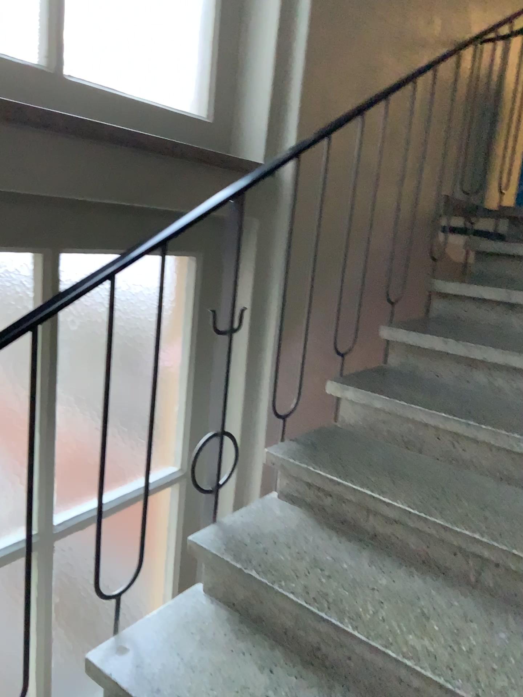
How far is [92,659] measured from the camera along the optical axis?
1.31 metres

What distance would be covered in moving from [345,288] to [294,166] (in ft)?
1.97

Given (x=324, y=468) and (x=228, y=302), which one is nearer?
(x=228, y=302)

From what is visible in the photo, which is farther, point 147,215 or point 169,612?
point 147,215

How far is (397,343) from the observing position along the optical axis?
84.0 inches

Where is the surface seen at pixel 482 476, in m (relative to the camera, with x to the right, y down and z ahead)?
(0.63, 0.39, 1.66)

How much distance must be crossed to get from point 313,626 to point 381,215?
179 cm

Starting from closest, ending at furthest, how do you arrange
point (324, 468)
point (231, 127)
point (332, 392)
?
point (324, 468) < point (332, 392) < point (231, 127)

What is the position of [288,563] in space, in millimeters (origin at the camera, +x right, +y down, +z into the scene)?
(71, 558, 1454)

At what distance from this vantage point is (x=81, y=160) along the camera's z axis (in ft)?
4.50

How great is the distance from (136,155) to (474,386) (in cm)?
128

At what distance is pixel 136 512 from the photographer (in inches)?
58.2

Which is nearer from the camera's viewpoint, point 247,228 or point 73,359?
point 73,359

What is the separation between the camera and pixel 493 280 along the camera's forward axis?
2.45 metres

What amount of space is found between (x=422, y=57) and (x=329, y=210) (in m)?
1.08

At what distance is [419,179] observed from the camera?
2.63m

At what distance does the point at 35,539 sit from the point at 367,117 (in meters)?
2.03

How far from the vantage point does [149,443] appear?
4.71 feet

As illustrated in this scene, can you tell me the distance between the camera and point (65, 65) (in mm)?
1499

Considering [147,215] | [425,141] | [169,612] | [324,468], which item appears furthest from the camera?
[425,141]

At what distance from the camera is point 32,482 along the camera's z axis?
1587mm

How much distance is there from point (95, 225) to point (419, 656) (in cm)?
133

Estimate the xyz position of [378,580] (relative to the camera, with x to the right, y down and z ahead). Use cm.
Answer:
(29, 58, 142)
